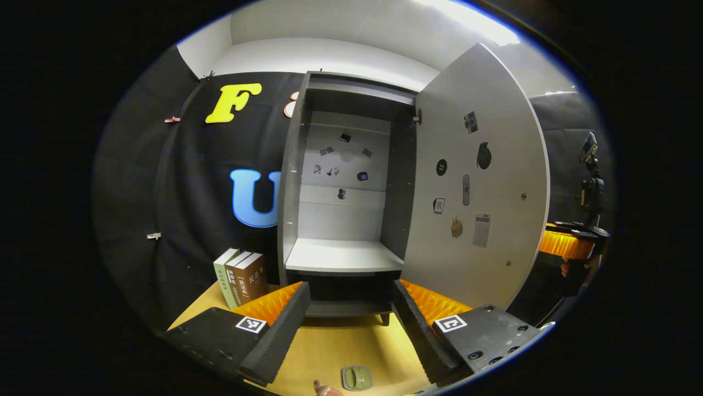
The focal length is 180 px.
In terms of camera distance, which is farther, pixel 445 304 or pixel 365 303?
pixel 365 303

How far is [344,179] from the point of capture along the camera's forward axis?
2.388 ft

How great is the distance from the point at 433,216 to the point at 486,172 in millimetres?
179

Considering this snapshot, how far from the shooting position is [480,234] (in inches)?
9.01

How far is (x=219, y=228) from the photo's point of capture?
2.306 ft

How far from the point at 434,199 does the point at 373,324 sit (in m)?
0.560

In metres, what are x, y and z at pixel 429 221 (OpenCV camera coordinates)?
(0.187, 0.056, 0.384)

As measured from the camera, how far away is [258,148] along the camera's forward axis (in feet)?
2.510

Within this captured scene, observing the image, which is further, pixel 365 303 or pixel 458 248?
pixel 365 303

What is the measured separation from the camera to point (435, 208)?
36.6 centimetres

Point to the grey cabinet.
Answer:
(291,181)

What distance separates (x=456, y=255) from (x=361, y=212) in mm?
494

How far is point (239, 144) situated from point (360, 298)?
3.141 feet

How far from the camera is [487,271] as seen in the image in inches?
7.60

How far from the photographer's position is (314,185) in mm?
706

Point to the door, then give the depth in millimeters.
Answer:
(478,181), 247 millimeters

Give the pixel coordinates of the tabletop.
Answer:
(329,352)

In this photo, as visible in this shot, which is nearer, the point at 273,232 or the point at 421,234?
the point at 421,234

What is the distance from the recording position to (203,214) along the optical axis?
665mm

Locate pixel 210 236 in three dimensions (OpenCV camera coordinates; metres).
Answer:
(-0.727, 0.211, 0.681)
